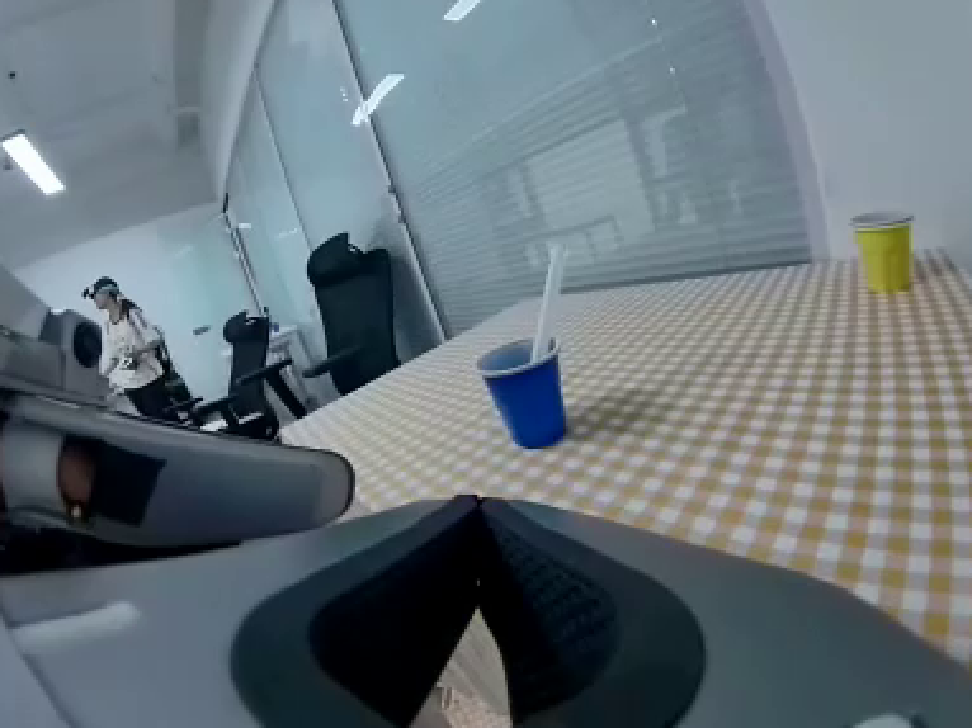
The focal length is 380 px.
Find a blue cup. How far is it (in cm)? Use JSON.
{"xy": [524, 386], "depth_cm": 27.9}
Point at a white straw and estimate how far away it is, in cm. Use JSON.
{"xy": [559, 254], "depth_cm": 30.9}
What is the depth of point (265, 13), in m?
1.51
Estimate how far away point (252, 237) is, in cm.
323.6
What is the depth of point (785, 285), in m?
0.43
